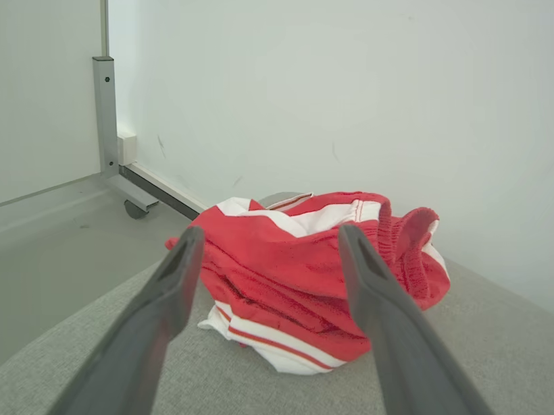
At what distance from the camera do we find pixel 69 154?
73.1 centimetres

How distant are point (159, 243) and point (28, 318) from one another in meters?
0.33

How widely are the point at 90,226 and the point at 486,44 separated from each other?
901 millimetres

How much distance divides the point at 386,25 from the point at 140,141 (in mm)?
685

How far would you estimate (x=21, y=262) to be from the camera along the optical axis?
26.34 inches

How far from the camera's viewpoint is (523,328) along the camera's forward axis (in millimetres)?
346

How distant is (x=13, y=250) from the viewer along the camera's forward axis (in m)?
0.69

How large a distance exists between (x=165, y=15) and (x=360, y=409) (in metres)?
0.84

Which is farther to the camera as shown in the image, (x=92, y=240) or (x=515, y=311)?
(x=92, y=240)

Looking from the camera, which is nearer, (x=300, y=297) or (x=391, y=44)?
(x=300, y=297)

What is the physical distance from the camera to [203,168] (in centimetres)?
82.8

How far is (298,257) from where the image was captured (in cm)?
22.6

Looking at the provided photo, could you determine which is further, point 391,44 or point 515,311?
point 391,44

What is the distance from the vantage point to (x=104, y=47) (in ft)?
2.20

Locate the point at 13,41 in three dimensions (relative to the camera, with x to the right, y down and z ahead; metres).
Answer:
(-0.455, -0.288, 0.547)

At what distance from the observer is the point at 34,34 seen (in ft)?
1.86

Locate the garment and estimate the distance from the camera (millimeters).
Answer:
[307, 280], 222 millimeters

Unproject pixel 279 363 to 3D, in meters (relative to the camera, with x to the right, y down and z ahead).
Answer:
(0.002, 0.111, 0.226)
